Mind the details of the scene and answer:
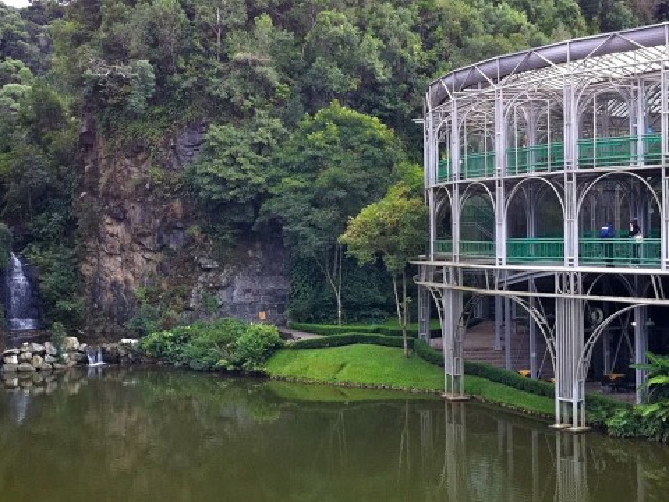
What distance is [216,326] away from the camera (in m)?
41.9

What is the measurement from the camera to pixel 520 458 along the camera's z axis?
25009 millimetres

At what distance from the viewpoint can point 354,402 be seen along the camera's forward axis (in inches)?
1310

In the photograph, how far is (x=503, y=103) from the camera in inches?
1175

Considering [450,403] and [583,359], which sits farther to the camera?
[450,403]

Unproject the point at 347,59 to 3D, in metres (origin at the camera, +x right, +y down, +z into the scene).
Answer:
(0.68, -9.94, 48.66)

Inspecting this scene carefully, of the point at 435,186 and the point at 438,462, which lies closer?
the point at 438,462

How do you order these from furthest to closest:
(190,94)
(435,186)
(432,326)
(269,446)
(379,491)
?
(190,94), (432,326), (435,186), (269,446), (379,491)

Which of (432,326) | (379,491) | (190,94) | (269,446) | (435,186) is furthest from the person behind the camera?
(190,94)

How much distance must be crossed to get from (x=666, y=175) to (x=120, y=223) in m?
30.2

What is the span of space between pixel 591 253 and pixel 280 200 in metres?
19.4

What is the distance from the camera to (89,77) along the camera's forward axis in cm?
4725

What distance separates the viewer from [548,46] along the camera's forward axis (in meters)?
27.6

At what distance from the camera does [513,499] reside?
861 inches

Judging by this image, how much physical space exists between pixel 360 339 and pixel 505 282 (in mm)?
10194

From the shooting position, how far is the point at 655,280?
25.4 metres

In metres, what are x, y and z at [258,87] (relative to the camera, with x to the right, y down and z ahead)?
(-3.87, -8.32, 47.47)

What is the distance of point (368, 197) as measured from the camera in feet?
139

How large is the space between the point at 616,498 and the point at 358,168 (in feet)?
76.7

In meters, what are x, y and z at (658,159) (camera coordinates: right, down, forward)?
(8.62, -2.43, 25.26)

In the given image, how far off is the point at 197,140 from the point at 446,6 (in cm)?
1727

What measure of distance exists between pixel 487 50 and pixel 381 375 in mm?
22708

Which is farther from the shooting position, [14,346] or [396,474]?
[14,346]
